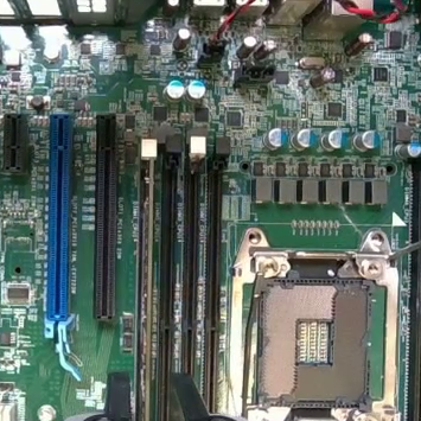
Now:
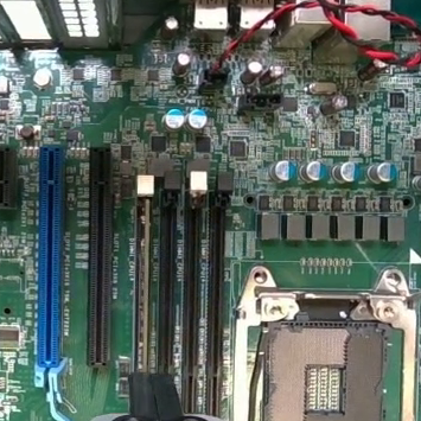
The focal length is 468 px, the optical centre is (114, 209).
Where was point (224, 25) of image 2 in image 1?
[222, 2]
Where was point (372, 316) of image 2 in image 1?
[358, 273]
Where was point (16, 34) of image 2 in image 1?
[27, 10]
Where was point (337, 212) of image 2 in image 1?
[325, 178]
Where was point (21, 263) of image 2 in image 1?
[32, 225]
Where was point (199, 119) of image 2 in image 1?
[198, 89]
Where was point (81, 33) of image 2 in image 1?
[89, 9]
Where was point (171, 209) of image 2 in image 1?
[172, 173]
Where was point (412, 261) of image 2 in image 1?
[394, 223]
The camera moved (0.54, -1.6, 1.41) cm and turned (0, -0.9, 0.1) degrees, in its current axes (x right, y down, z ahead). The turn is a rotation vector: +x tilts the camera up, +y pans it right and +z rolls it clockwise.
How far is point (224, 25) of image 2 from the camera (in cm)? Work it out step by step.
Same point in image 1: (222, 2)
Lens distortion: small
Without the rotation = (222, 2) rotated by (0, 0.9, -0.1) degrees = (229, 1)
Disparity in y = 1 − 25 = -24 px
Pixels from centre = 1 − 209 = -208 px
Depth = (focal length × move down − pixels from centre × move ahead) ÷ disparity = (468 × (-1.6) − (-208) × 1.41) ÷ (-24) = (-748.8 − (-293.28)) ÷ (-24) = -455.52 ÷ (-24) = 19.0 cm
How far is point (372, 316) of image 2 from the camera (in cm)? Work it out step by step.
Same point in image 1: (358, 273)
Lens distortion: small
Without the rotation = (358, 273) rotated by (0, 0.9, -0.1) degrees = (368, 273)
Disparity in y = 273 − 316 = -43 px
Pixels from centre = 273 − 209 = 64 px
Depth = (focal length × move down − pixels from centre × move ahead) ÷ disparity = (468 × (-1.6) − 64 × 1.41) ÷ (-43) = (-748.8 − 90.24) ÷ (-43) = -839.04 ÷ (-43) = 19.5 cm
